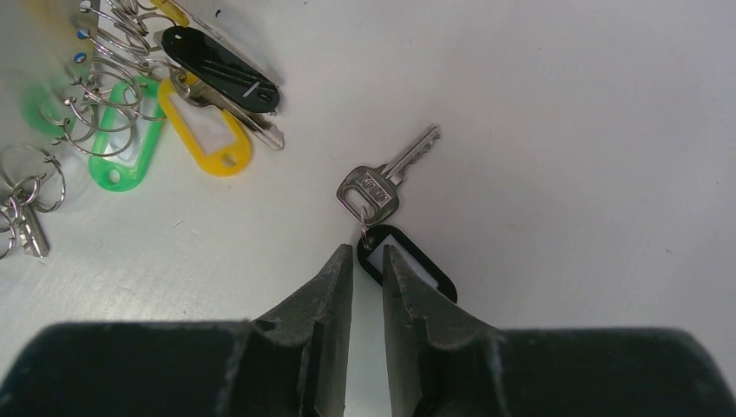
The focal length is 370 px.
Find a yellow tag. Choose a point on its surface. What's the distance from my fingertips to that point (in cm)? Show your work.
Where the fingertips would meet: at (366, 252), depth ≈ 14.9 cm
Yellow tag: at (207, 128), depth ≈ 15.3 cm
Forward = object depth − fingertip depth = 15.3 − 14.9 = 0.4 cm
Right of the fingertips ≈ -6.5 cm
Down from the fingertips ≈ -5.0 cm
Total distance = √(forward² + right² + down²) = √(0.4² + (-6.5)² + (-5.0)²) = 8.2 cm
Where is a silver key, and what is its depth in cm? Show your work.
Position in the image: (374, 182)
Edge pixels: (352, 213), (438, 126)
Size in the image = √((438 − 352)² + (213 − 126)²) = 122 px
Physical size ≈ 5.3 cm
Depth = focal length × physical size ÷ size in the image = 370 × 5.3 ÷ 122 = 16.1 cm
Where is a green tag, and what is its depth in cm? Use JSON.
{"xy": [115, 171], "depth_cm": 15.3}
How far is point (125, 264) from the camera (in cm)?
15.1
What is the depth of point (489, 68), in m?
0.164
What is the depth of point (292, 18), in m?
0.162
